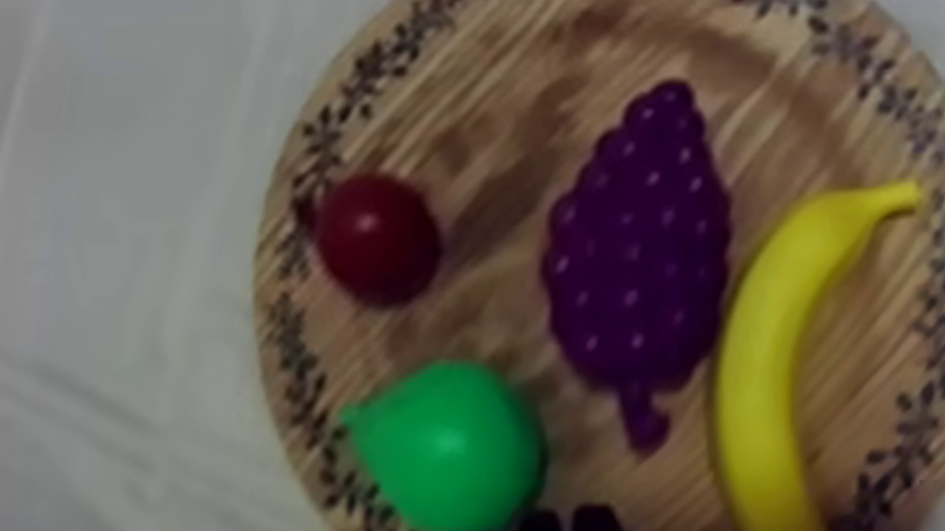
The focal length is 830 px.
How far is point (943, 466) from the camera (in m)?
0.291
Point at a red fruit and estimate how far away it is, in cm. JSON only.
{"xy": [376, 234], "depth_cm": 32.3}
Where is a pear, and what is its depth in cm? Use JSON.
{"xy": [455, 447], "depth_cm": 29.6}
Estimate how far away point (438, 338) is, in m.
0.363
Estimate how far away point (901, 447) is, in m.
0.299
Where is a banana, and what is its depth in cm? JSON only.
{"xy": [780, 404], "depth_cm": 28.9}
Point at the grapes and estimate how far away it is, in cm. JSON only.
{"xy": [640, 255], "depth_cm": 28.5}
